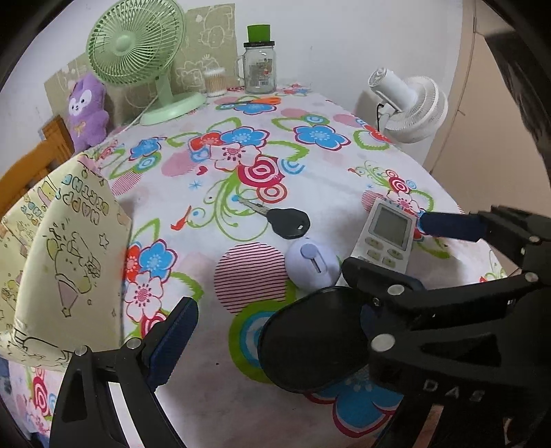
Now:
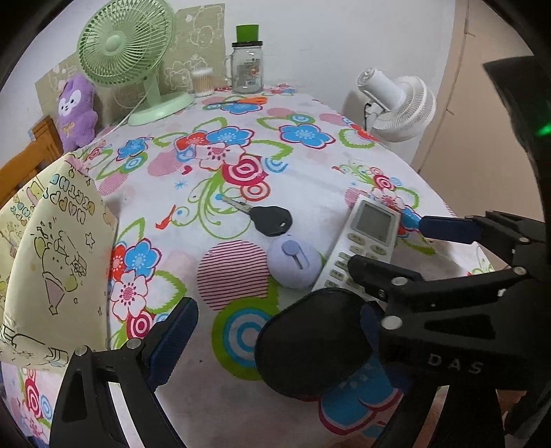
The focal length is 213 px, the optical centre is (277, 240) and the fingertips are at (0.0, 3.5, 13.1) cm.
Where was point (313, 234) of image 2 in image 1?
[331, 237]
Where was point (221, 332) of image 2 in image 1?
[238, 334]
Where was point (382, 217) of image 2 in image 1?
[398, 221]
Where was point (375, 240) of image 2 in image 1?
[392, 244]
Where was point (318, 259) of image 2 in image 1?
[336, 263]
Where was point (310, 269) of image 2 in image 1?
[328, 273]
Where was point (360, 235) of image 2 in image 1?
[377, 239]
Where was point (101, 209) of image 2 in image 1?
[115, 210]
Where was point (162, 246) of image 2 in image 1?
[177, 247]
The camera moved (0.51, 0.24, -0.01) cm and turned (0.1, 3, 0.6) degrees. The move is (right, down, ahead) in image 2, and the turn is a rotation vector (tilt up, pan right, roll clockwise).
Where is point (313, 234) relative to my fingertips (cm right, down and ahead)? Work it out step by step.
In image 1: (331, 237)
Lens distortion: small
Corrected for the turn = (331, 237) rotated by (-0.1, -3, -0.6) degrees = (319, 237)
Shift in x = 319 - 313 = 6 px, too small to triangulate
Depth ≈ 17.5 cm
Right of the camera = (x - centre x) · depth / focal length = (313 - 277) · 17.5 / 213 = 3.0 cm
Down from the camera = (y - centre y) · depth / focal length = (234 - 240) · 17.5 / 213 = -0.5 cm
Offset = (right, down, depth) - fingertips = (3.0, -0.5, 17.5) - (0.0, 3.5, 13.1) = (3.0, -4.0, 4.4) cm
Would the fingertips close on that exact spot? no
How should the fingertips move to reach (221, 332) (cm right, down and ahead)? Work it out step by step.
In image 1: (238, 334)
Lens distortion: small
Corrected for the turn = (238, 334) rotated by (-0.1, -3, -0.6) degrees = (227, 336)
Shift in x = 227 - 221 = 6 px, too small to triangulate
Depth ≈ 12.7 cm
Right of the camera ≈ -3.7 cm
Down from the camera ≈ 6.0 cm
Offset = (right, down, depth) - fingertips = (-3.7, 6.0, 12.7) - (0.0, 3.5, 13.1) = (-3.7, 2.5, -0.4) cm
Would the fingertips close on that exact spot? no
